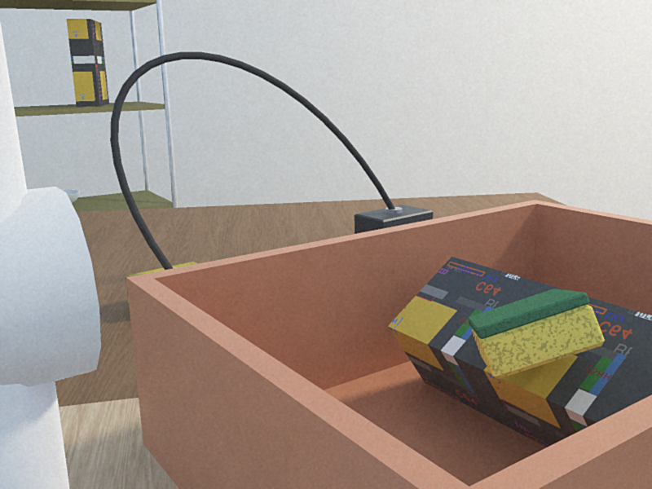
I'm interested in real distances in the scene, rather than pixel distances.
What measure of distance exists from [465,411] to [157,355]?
0.744ft

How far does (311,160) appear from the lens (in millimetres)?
2948

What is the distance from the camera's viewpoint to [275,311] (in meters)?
0.487

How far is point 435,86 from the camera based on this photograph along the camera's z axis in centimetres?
273.7

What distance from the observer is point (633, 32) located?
250.8 cm

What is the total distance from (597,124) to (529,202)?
2.205m

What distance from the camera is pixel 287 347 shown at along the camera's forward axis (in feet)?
1.638

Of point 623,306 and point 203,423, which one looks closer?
point 203,423

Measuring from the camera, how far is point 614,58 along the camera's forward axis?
8.356 ft

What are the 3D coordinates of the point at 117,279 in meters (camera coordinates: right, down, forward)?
(-0.259, 0.043, 0.837)

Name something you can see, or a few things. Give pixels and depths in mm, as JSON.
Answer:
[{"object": "sponge", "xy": [535, 331], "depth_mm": 335}]

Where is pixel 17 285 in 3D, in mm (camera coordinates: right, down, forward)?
(-92, 12, 202)

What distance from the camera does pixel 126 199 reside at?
723mm

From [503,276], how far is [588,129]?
93.77 inches

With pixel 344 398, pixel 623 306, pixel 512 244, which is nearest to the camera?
pixel 344 398

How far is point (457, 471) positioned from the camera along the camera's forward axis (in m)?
0.418

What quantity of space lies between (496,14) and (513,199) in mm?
1590

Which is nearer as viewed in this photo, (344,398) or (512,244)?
(344,398)
